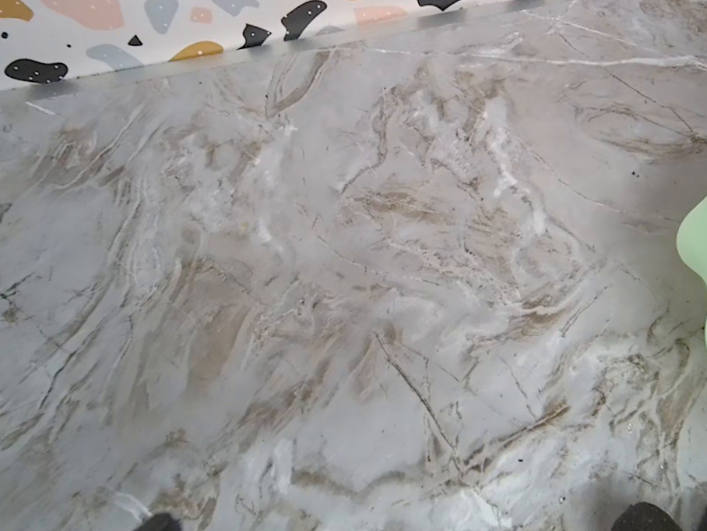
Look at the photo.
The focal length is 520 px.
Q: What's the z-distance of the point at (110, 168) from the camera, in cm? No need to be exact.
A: Roughly 47 cm.
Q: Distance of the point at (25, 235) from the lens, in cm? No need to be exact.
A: 45 cm.
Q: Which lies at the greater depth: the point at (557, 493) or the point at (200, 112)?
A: It would be the point at (200, 112).
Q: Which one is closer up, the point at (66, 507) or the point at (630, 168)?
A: The point at (66, 507) is nearer.
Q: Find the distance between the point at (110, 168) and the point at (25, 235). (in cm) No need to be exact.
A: About 8 cm.
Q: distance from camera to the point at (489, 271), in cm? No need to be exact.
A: I'd say 38 cm.
